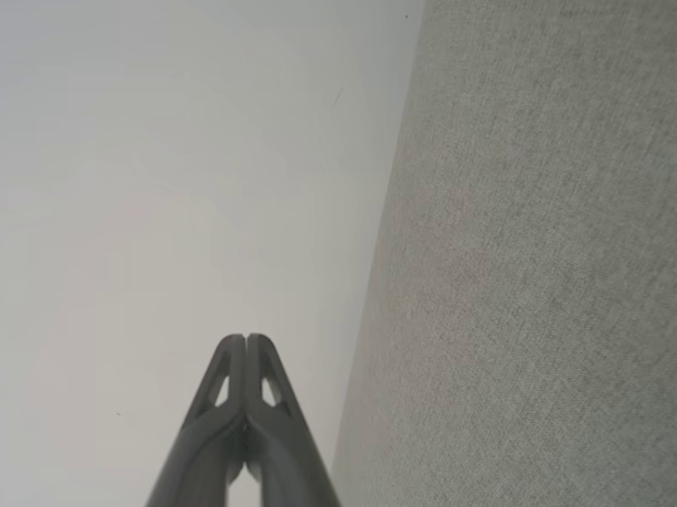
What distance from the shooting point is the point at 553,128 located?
0.195m

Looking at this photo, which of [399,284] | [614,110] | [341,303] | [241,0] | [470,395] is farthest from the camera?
[341,303]

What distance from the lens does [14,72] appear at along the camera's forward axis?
0.404 metres

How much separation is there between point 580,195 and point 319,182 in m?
0.400

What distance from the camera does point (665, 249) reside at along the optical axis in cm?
15.0

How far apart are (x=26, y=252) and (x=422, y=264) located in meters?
0.456

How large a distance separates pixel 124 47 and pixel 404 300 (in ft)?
1.222

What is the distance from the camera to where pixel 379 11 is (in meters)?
0.505

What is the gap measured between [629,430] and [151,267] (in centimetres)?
48.7

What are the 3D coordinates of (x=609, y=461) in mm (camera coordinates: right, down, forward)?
(90, 70, 167)

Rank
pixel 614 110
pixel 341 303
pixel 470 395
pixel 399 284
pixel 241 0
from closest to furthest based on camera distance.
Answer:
1. pixel 614 110
2. pixel 470 395
3. pixel 399 284
4. pixel 241 0
5. pixel 341 303

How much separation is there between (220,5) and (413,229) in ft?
1.051

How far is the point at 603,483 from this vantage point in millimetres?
170

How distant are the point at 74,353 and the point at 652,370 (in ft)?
1.973

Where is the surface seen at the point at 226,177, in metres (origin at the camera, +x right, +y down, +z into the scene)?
(-0.130, -0.089, 0.515)

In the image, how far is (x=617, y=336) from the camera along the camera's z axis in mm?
166

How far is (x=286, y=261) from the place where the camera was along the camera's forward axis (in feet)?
1.919

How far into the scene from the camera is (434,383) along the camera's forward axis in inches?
11.46

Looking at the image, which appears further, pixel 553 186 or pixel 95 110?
pixel 95 110

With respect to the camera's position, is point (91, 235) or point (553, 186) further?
point (91, 235)

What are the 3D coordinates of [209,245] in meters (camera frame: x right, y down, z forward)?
(-0.157, -0.010, 0.538)

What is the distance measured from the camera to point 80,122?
1.454 feet

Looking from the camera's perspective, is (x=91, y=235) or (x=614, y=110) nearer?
(x=614, y=110)
